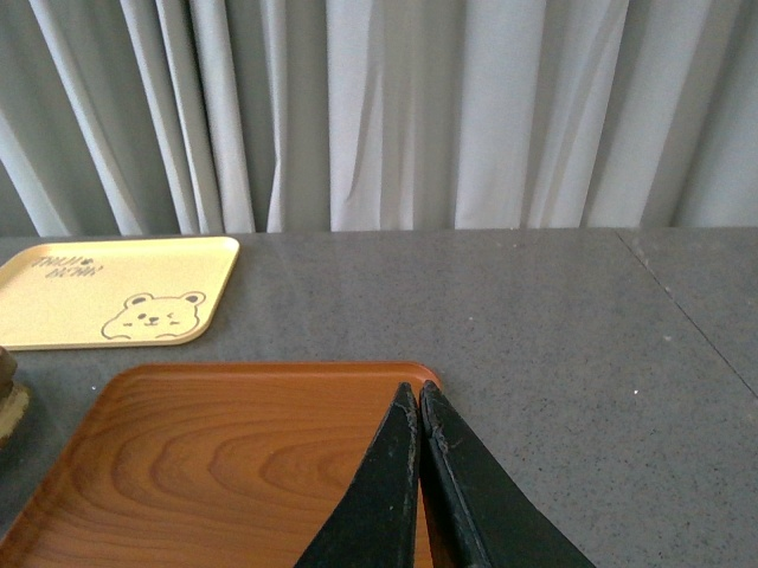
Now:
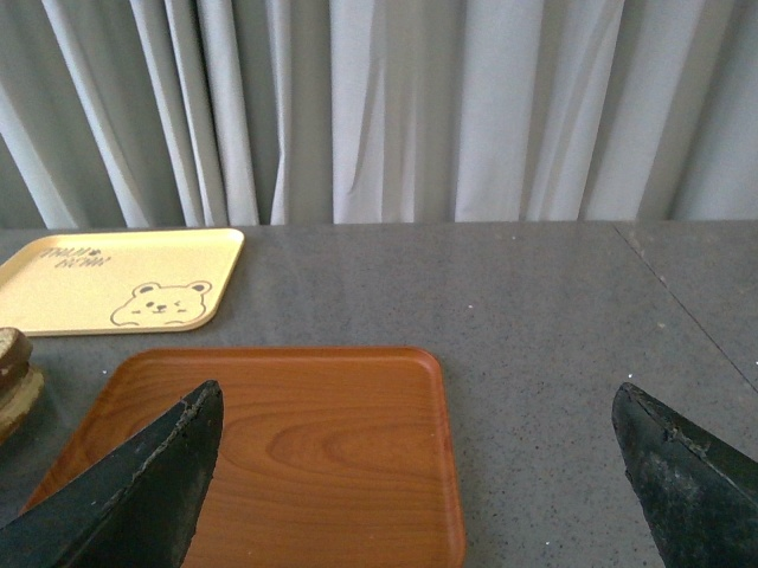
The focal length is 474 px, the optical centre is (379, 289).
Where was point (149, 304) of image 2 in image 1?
[141, 316]
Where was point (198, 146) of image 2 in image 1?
[192, 152]
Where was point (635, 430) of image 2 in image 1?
on the gripper
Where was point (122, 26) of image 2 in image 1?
[114, 30]
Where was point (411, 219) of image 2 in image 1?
[410, 226]
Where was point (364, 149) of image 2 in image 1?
[361, 156]
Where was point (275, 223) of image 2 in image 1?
[271, 230]
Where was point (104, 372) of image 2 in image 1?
[93, 388]
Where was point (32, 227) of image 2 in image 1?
[24, 235]
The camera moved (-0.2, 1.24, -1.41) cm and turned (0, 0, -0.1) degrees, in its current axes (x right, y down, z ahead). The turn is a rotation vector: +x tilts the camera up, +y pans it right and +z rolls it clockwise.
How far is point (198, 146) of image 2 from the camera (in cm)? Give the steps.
Same point in image 1: (192, 152)
Lens distortion: small
With the camera's turn undone = (192, 152) rotated by (0, 0, 0.1) degrees = (192, 152)
Parallax in x = 192 - 198 = -6 px, too small to triangulate
Depth by eye: about 64.0 cm
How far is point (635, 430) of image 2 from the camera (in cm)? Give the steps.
Same point in image 1: it moves with the camera, so can't triangulate
Depth by eye: about 9.1 cm
